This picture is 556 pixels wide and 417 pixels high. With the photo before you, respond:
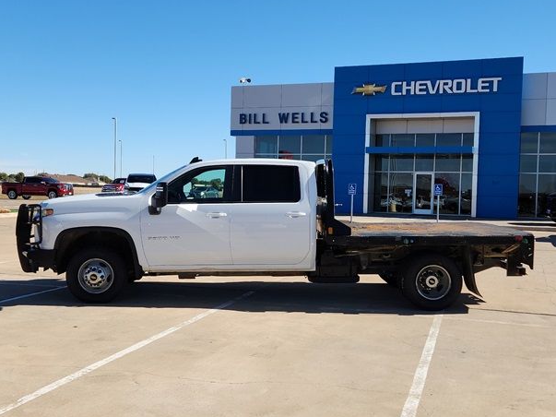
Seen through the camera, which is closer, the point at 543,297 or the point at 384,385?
the point at 384,385

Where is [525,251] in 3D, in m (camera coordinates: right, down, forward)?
(3.44, 0.60, 7.42)

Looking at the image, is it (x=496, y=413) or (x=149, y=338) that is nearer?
(x=496, y=413)

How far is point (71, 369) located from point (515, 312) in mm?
5912

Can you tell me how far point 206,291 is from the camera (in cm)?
870

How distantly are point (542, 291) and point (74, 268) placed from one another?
7.53 meters

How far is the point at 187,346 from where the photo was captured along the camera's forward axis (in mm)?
5668

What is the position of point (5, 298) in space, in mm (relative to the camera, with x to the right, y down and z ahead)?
(-4069, 1345, 7961)

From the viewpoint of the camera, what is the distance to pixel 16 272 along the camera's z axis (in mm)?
10252

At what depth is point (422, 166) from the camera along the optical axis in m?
30.9

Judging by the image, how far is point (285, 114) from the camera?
3377 cm

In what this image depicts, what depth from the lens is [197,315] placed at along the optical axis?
7012 mm

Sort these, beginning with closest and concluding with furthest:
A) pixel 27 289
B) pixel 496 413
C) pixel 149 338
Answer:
pixel 496 413, pixel 149 338, pixel 27 289

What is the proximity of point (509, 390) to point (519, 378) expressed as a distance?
36 cm

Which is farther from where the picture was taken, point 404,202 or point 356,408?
point 404,202

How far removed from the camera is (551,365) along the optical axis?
523 centimetres

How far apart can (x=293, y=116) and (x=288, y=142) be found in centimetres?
169

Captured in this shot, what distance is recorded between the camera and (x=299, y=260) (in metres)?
7.43

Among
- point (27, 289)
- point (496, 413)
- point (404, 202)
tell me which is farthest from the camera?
point (404, 202)

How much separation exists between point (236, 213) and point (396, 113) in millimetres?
24948

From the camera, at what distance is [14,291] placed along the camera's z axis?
8461mm

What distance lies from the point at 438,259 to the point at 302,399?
3752 millimetres

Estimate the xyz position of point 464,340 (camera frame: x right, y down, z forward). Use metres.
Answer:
(2.11, 1.50, 6.03)
